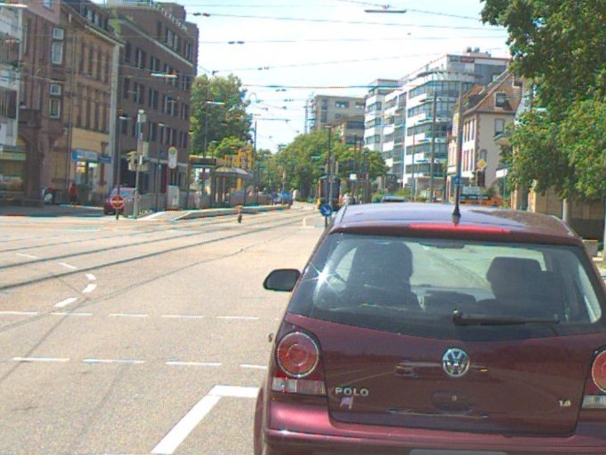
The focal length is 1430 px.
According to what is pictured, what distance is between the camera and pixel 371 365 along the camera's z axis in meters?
5.54

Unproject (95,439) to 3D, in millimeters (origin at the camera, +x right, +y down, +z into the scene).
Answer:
(-1239, 1208, 8802)

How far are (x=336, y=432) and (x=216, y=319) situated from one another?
11652mm

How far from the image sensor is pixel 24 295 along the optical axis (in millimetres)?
20688

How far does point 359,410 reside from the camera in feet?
18.2

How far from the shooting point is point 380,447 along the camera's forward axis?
542 centimetres

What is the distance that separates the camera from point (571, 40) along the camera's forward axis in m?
26.1

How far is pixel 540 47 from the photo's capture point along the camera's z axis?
1158 inches

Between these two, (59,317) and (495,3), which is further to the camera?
(495,3)

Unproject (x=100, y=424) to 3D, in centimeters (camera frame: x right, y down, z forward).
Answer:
(-128, 119, 933)

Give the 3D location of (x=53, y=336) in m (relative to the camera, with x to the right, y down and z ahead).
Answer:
(-2.51, 1.05, 14.85)

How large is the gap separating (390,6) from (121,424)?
49987 mm

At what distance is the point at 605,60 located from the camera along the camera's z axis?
29350mm

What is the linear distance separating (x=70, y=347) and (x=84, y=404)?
12.6ft

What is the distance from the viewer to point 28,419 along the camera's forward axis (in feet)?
31.3

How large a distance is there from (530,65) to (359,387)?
24692 millimetres

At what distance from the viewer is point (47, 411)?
989cm

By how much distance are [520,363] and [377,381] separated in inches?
21.9

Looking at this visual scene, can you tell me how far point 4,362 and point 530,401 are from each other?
8030mm
